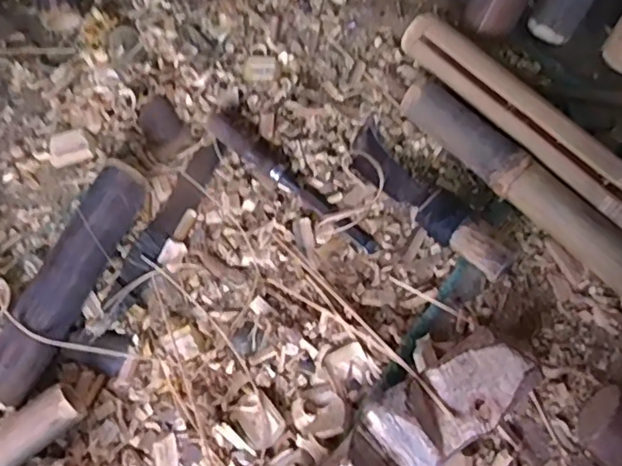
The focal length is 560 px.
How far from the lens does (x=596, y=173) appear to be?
57.0 cm

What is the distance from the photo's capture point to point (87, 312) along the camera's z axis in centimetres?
61.3

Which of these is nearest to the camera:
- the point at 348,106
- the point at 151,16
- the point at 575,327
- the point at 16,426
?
the point at 16,426

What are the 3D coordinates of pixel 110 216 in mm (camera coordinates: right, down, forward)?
(-215, -18, 604)

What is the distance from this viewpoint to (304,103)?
68.5cm

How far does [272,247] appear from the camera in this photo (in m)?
0.632

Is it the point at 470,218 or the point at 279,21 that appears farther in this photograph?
the point at 279,21

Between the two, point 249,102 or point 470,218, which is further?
point 249,102

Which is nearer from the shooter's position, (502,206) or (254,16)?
(502,206)

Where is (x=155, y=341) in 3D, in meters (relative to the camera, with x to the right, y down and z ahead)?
(-0.165, 0.115, 0.602)

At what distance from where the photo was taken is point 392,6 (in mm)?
724

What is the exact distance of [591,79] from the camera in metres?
0.682

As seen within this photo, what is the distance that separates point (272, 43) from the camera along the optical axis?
2.358ft

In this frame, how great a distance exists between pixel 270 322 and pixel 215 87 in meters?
0.304

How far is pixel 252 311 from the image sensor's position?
0.606 meters

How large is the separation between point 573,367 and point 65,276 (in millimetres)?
526

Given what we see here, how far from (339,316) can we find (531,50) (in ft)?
1.366

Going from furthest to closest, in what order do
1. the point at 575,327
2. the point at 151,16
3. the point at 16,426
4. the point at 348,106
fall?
the point at 151,16
the point at 348,106
the point at 575,327
the point at 16,426

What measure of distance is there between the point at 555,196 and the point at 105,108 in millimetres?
541

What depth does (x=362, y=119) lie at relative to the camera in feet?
2.210

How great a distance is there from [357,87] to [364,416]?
0.390 metres

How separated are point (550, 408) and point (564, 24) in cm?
44.7

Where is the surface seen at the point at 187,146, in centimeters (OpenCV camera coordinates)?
(-14.8, -10.5, 67.3)
